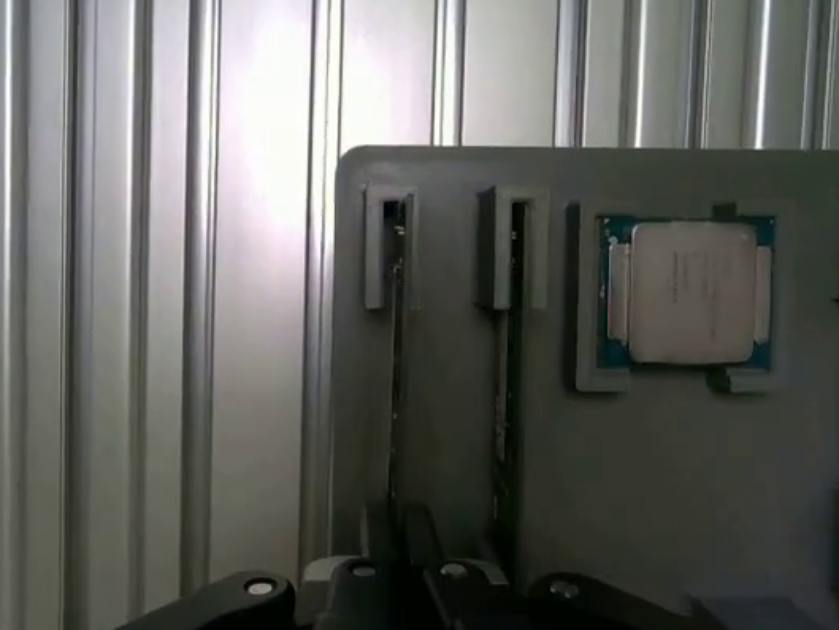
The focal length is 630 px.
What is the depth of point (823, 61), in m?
0.203
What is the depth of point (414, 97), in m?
0.202
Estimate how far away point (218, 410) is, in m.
0.206
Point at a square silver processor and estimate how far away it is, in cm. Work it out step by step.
Pixel: (693, 294)
Edge pixels: (693, 222), (693, 364)
Apparent span = 364 - 222 = 142 px
Actual span ≈ 4.2 cm
Distance = focal length × actual span / apparent span = 630 × 4.2 / 142 = 18.6 cm
